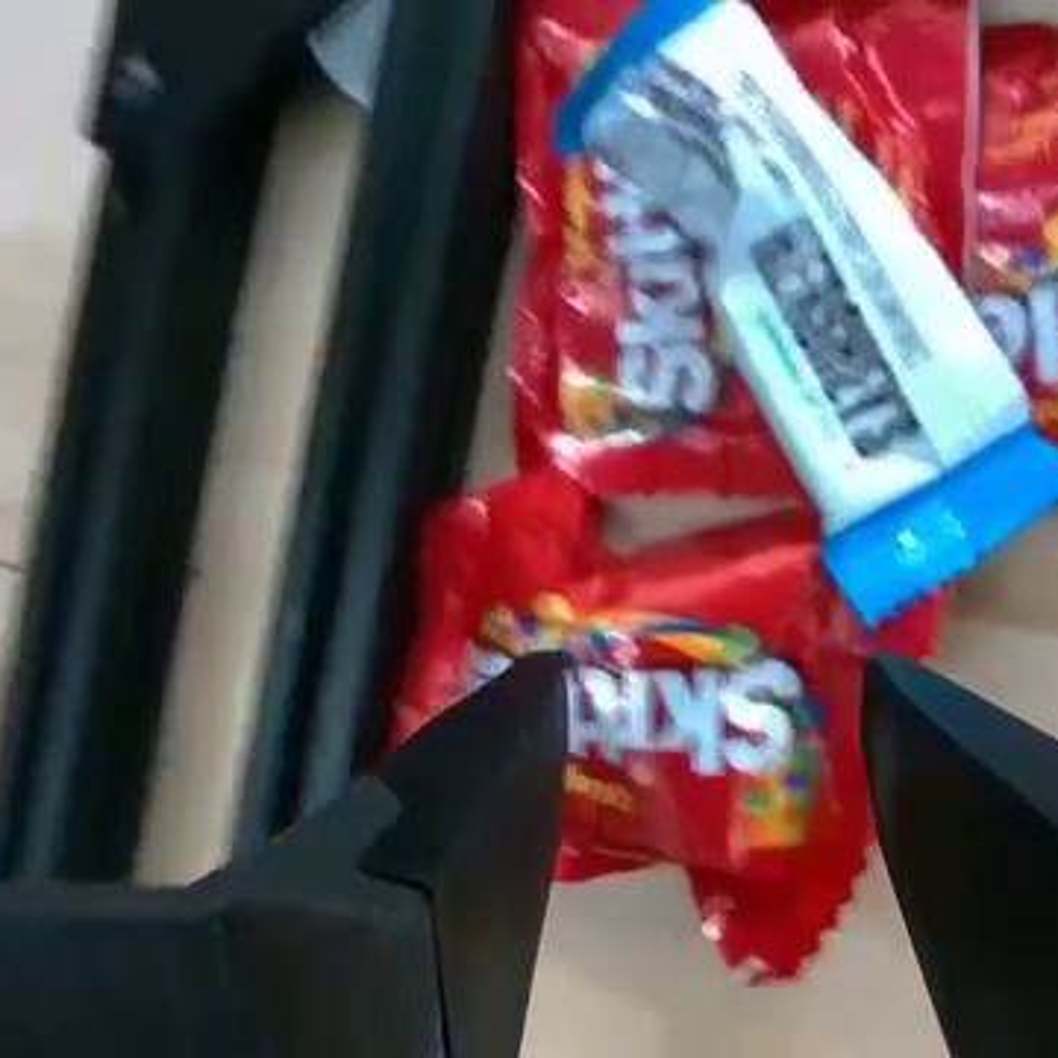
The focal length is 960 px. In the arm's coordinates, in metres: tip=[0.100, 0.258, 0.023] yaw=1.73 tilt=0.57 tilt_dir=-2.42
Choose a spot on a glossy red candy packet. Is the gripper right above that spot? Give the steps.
Glossy red candy packet: pixel (706, 630)
Going straight down, the gripper lands at: (758, 697)
Gap right in the picture: about -0.007 m
Gap up in the picture: about 0.009 m
Picture right, in the arm's axes = (cos(yaw), sin(yaw)) = (cos(1.73), sin(1.73)) = (-0.159, 0.987)
Picture up, in the arm's axes = (-sin(yaw), cos(yaw)) = (-0.987, -0.159)
Move = gap right * picture right + gap up * picture up = -0.007 * (-0.159, 0.987) + 0.009 * (-0.987, -0.159) = (-0.008, -0.008) m
New position = tip + move = (0.100, 0.258) + (-0.008, -0.008) = (0.092, 0.250) m
Length of the move = sqrt((-0.008)^2 + (-0.008)^2) = 0.011 m
Lined up (within 0.02 m)? 0.011 < 0.02, so yes
